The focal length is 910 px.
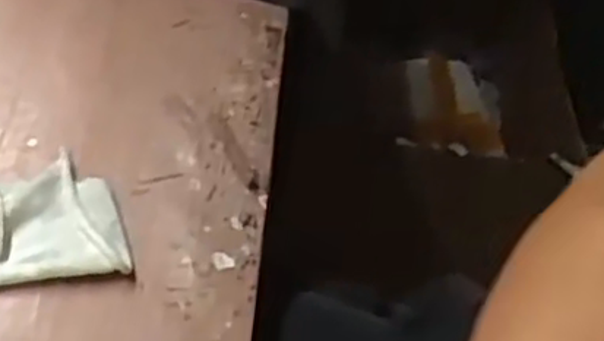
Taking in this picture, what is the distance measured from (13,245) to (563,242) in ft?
1.126

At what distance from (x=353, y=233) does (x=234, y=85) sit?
0.562 metres

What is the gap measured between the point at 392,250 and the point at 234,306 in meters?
0.663

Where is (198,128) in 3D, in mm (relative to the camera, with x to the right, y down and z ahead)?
(-76, -31, 662)

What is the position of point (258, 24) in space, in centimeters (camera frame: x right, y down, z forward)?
(-3.6, -12.0, 74.6)

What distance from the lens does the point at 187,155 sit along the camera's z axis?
25.59 inches

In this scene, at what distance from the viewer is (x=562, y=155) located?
111.1cm

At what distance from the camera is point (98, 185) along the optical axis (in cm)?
61.6

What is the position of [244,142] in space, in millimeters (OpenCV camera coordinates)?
(-42, -20, 669)

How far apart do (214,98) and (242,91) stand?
2.3 cm

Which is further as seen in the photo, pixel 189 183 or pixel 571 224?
pixel 189 183

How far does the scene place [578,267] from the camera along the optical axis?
0.403 meters

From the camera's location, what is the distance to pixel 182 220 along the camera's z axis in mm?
624

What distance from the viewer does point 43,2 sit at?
718mm

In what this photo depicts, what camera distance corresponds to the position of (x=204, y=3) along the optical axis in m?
0.753

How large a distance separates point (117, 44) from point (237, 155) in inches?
5.47

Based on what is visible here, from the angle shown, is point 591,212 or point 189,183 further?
point 189,183

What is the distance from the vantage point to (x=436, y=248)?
1247mm

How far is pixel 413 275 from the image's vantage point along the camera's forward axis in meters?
1.250

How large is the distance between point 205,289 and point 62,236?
0.331 ft
